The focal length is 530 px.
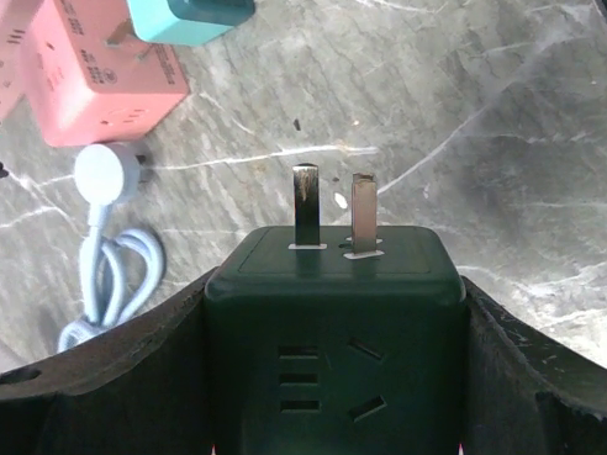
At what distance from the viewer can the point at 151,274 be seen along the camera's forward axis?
0.358 metres

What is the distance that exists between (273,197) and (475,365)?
183 millimetres

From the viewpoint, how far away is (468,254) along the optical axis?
21.6 centimetres

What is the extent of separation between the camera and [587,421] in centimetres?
5.7

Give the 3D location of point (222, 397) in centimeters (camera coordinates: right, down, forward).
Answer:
(-1.7, 3.7, 11.9)

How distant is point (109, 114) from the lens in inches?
11.69

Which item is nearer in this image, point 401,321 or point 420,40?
point 401,321

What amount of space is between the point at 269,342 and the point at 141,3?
0.206m

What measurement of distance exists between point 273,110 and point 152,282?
0.154m

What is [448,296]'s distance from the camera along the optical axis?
0.108 m

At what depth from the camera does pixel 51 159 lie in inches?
17.09

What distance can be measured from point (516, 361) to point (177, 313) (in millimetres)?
66

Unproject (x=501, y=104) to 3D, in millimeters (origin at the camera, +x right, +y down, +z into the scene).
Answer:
(75, -47, 195)

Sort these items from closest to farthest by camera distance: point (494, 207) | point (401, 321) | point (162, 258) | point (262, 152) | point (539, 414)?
1. point (539, 414)
2. point (401, 321)
3. point (494, 207)
4. point (262, 152)
5. point (162, 258)

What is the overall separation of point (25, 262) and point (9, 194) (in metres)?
0.061

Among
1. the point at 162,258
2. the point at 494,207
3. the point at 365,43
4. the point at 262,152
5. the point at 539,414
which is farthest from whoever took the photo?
the point at 162,258

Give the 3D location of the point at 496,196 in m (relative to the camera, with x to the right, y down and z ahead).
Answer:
(0.076, -0.012, 0.203)

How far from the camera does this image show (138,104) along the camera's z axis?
0.982 ft

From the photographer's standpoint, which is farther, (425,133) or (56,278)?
(56,278)

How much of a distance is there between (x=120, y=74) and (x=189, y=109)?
0.043 meters

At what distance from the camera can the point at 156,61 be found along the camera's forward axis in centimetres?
30.1

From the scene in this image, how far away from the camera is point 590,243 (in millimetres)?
183

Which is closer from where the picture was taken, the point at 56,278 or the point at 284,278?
the point at 284,278
